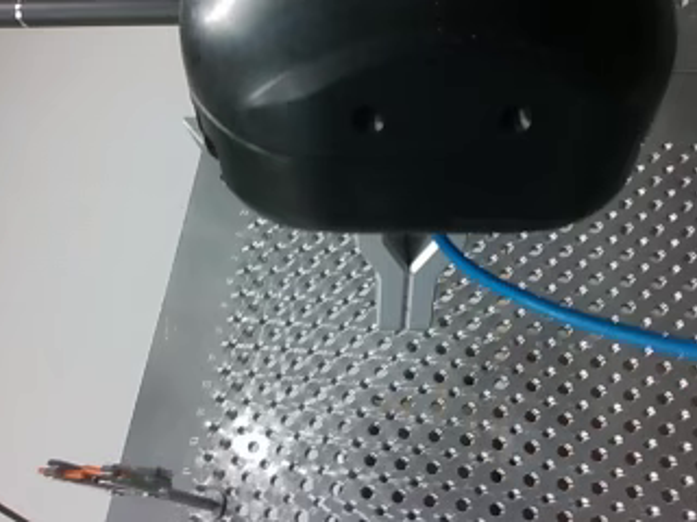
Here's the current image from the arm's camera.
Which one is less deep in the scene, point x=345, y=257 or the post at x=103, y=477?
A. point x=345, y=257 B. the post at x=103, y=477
B
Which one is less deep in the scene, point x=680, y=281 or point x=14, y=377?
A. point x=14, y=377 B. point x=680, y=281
B
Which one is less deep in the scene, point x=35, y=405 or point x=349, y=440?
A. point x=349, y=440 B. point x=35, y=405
A
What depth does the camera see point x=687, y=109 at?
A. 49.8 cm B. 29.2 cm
A
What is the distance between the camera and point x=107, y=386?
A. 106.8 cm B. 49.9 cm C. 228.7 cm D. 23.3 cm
B
